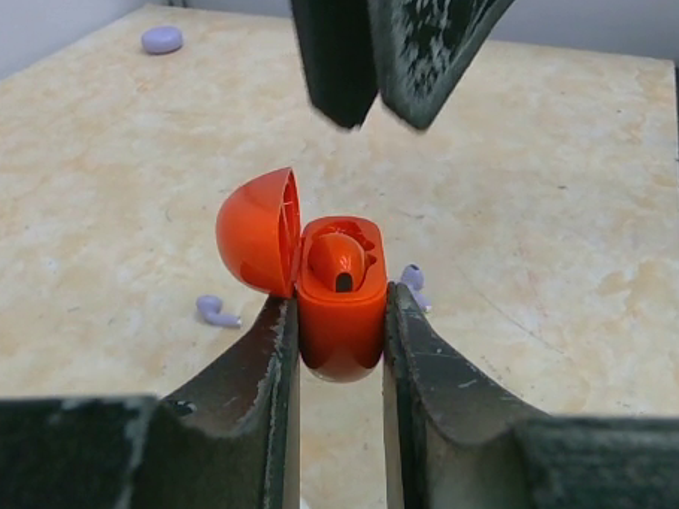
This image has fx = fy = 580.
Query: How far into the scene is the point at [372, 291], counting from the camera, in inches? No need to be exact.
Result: 5 inches
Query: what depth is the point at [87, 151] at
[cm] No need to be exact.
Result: 53 centimeters
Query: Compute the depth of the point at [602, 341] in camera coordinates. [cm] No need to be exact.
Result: 34 centimeters
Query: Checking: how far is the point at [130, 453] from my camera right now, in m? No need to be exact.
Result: 0.03 meters
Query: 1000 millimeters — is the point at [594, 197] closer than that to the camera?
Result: yes
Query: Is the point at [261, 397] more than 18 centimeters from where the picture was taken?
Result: no
